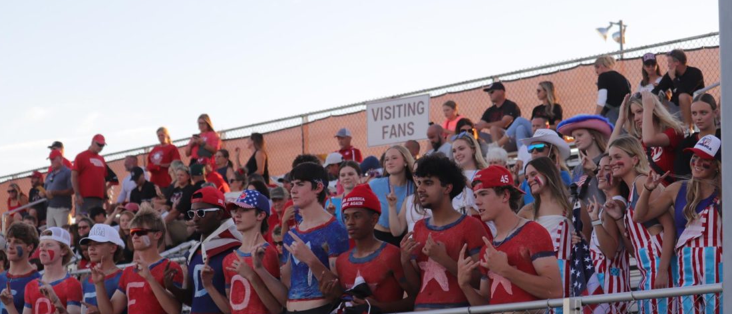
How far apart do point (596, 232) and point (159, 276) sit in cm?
320

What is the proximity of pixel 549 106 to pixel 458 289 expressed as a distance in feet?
21.8

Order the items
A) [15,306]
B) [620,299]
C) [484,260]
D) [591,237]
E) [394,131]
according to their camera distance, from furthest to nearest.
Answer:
1. [394,131]
2. [15,306]
3. [591,237]
4. [484,260]
5. [620,299]

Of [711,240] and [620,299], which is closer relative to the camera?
[620,299]

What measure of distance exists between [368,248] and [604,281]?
1.59m

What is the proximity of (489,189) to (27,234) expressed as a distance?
512cm

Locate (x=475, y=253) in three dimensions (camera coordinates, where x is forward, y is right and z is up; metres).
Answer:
(5.81, 0.64, -0.57)

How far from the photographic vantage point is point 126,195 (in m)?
16.2

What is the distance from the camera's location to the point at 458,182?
6.28 meters

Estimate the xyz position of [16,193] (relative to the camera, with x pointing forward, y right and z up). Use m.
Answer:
(18.39, -6.49, -0.69)

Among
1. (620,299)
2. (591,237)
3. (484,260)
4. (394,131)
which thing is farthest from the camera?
(394,131)

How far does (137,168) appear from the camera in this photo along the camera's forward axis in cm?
1524

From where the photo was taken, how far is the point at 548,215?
21.7ft

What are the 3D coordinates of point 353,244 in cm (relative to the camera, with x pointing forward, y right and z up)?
(652, -8, -58)

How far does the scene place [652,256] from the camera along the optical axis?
6.15 m

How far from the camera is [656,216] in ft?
20.0

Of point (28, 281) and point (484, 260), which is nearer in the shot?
point (484, 260)

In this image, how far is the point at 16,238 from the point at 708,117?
20.0 ft

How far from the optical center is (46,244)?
8572 mm

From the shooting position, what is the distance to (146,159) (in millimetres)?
18379

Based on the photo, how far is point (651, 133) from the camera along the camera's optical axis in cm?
730

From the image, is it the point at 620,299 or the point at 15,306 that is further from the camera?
the point at 15,306

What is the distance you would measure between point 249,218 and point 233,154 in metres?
10.3
